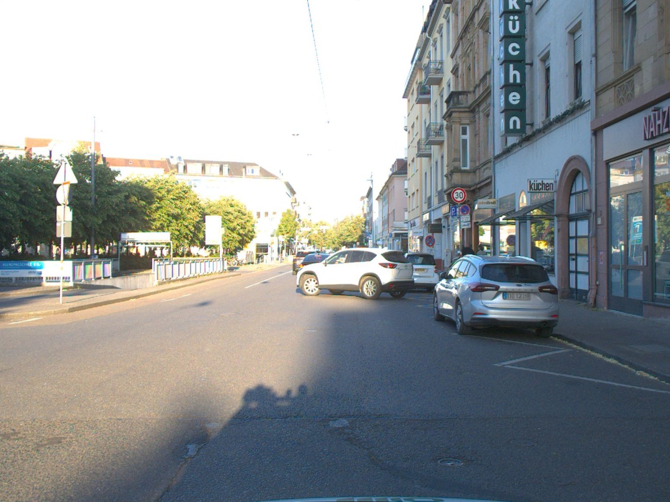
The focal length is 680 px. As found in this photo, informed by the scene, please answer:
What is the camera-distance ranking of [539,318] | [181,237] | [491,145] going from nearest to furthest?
[539,318] → [491,145] → [181,237]

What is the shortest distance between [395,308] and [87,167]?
36.8 meters

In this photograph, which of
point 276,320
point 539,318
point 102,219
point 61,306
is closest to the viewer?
point 539,318

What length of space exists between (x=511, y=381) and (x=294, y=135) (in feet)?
109

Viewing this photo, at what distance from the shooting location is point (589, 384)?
7874 millimetres

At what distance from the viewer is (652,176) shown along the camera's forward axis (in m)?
14.4

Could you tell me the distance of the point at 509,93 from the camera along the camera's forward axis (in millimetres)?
22991

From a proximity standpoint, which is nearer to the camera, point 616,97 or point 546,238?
point 616,97

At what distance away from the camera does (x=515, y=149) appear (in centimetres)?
2580

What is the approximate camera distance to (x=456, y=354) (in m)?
10.00

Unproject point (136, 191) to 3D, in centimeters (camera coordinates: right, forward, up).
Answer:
(-1567, 5387, 446)

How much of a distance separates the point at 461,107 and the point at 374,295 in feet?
48.2

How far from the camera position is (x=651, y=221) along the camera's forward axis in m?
14.4

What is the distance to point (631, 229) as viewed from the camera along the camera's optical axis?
15.7 meters

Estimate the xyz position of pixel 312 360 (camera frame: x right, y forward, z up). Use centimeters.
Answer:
(-31, 936, -145)

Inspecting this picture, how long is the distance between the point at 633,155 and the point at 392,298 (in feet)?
31.6

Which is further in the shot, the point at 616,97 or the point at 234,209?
the point at 234,209

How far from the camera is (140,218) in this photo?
178 ft

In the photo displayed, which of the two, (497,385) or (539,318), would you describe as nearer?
(497,385)

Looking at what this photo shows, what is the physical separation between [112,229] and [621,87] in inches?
1622

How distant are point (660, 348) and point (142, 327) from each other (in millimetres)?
9591

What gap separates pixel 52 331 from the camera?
545 inches

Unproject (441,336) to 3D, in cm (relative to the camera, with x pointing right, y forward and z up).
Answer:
(193, 1223, -148)
